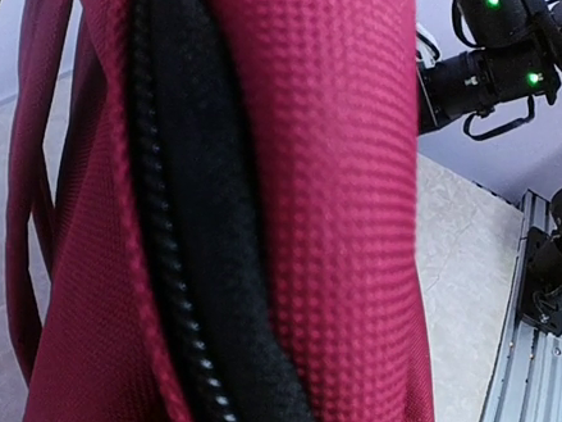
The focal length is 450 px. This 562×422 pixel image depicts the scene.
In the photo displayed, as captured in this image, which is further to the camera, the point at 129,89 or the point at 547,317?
the point at 547,317

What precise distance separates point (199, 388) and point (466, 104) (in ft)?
1.29

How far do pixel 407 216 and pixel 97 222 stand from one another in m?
0.05

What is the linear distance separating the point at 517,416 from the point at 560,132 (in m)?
0.48

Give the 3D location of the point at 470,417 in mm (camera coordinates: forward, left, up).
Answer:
(376, -177, -200)

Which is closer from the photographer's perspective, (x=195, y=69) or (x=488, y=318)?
(x=195, y=69)

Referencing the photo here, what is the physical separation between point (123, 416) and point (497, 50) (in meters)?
0.38

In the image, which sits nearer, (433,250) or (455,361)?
(455,361)

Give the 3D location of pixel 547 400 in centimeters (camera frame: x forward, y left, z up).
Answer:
(40.0, -28.2, -20.9)

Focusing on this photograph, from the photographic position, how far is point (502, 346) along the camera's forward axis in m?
0.45

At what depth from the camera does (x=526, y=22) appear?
12.24 inches

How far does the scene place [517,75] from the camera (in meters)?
0.34

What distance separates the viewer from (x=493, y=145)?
70.7cm

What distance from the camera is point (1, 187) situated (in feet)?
1.47

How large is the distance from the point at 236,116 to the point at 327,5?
16 millimetres

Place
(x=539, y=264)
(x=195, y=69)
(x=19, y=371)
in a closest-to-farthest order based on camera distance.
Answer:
(x=195, y=69)
(x=19, y=371)
(x=539, y=264)

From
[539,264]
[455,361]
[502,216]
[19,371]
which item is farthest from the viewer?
[502,216]

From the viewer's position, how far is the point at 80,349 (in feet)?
0.24

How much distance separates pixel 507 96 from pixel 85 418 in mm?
396

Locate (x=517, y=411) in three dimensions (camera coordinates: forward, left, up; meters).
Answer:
(0.387, -0.237, -0.207)

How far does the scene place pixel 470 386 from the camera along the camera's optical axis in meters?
0.40

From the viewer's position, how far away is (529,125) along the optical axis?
657 millimetres

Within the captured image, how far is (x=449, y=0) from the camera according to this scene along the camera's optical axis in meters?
0.61
